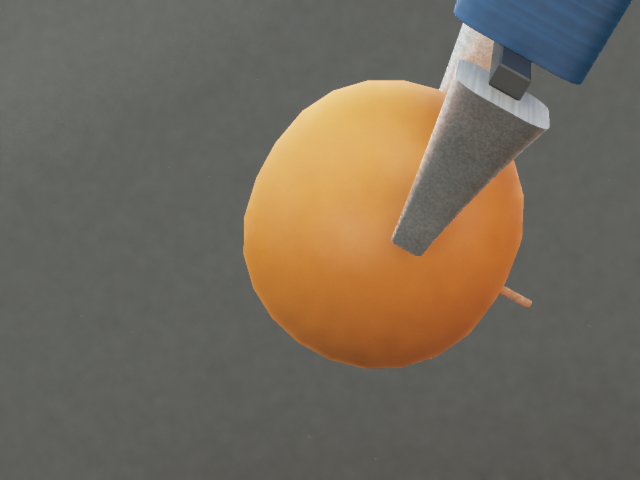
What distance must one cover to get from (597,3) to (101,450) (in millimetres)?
259

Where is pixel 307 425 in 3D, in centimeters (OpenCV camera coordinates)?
(-0.5, 6.7, 57.7)

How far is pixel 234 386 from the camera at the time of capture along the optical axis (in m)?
0.609

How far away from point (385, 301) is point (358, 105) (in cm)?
5.4

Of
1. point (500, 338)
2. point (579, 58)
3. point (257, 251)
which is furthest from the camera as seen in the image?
point (500, 338)

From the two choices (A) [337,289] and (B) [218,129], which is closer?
(A) [337,289]

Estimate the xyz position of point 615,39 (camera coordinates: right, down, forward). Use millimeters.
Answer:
(214, -145, 1157)

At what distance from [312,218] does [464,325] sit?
53mm

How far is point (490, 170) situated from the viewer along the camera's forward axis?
0.385m

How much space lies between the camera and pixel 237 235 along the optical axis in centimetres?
77.1

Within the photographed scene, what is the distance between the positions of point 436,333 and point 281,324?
4.6 centimetres

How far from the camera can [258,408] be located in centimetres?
59.1

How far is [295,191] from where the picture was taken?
42.3 centimetres

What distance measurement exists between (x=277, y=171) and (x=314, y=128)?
0.050ft

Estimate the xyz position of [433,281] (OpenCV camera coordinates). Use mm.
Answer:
(30, 11, 418)

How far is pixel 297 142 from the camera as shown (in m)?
0.431

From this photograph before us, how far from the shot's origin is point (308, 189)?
42.0 cm

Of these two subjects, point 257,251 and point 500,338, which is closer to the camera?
point 257,251

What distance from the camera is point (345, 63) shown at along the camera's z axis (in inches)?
43.31

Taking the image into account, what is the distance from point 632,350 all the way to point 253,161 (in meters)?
0.311

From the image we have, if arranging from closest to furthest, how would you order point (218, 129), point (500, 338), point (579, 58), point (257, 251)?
point (579, 58) → point (257, 251) → point (500, 338) → point (218, 129)

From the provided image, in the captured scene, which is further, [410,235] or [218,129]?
[218,129]

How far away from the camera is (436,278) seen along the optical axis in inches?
16.44
